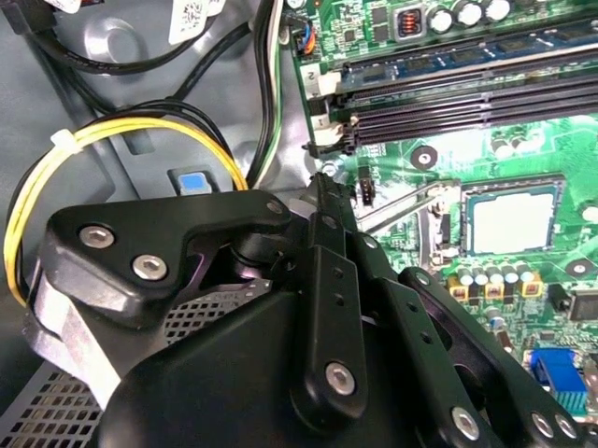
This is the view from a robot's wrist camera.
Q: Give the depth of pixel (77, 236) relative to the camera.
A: 69 millimetres
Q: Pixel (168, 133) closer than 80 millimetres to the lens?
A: no
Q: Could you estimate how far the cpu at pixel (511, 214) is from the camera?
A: 169 millimetres
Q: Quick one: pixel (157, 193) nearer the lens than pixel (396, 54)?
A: no
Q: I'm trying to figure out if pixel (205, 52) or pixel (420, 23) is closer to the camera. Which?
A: pixel (420, 23)
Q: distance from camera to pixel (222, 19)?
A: 154 millimetres
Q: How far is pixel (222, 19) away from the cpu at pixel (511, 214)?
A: 154 millimetres
